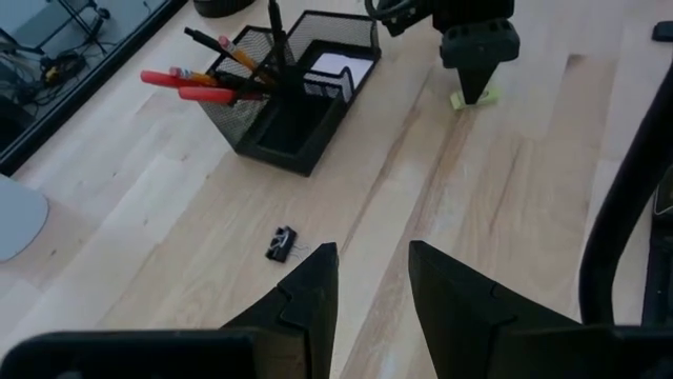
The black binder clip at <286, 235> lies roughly 0.227m from the fingertips.
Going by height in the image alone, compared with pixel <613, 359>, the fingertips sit higher.
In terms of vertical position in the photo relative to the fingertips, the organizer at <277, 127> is further up.
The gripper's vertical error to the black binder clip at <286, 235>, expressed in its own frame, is 0.094m down.
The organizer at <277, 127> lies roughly 0.320m from the fingertips.
